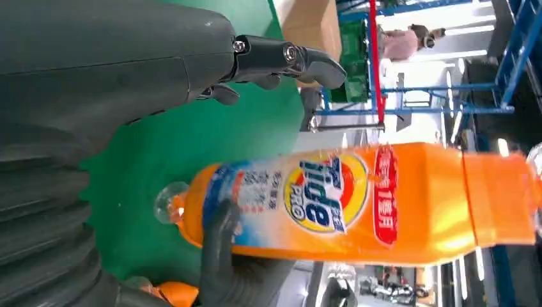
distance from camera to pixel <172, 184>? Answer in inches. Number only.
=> 16.9
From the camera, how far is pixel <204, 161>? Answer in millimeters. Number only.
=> 530
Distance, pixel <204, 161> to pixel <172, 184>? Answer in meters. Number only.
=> 0.110
